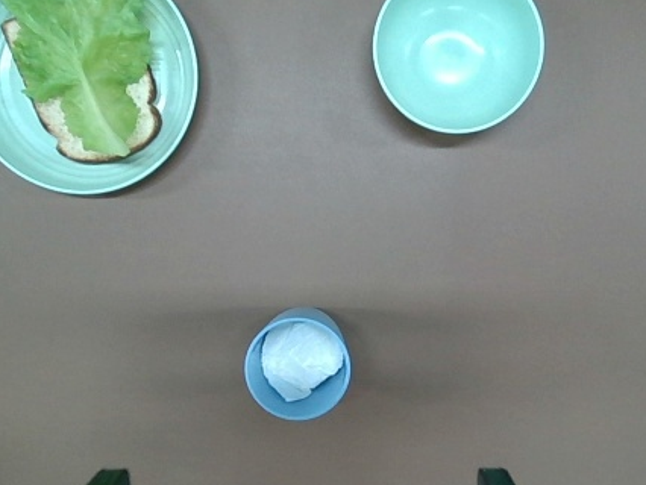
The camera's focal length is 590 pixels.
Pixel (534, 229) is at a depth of 52.9 cm.
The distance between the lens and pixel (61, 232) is 54.0 cm.
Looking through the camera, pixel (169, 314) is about 54.4 cm away.
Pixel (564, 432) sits 54.4 cm from the camera.
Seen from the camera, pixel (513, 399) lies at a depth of 54.2 cm.
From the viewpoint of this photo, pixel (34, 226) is 54.0 cm away.
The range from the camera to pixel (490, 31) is 49.4 cm.
